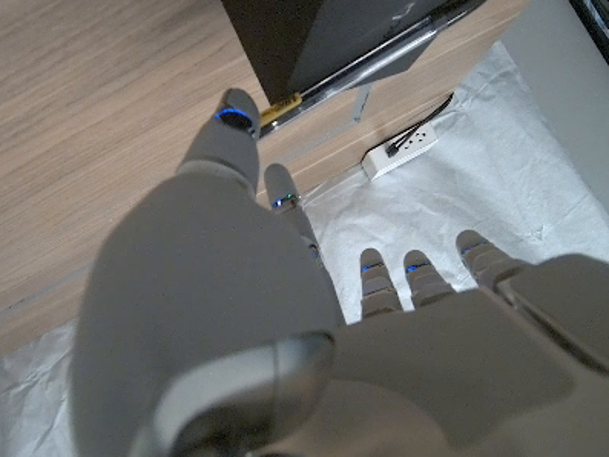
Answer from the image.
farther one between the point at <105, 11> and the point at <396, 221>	the point at <396, 221>
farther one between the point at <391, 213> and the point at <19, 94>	the point at <391, 213>
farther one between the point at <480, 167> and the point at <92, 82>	the point at <480, 167>
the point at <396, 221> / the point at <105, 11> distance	64.4 cm
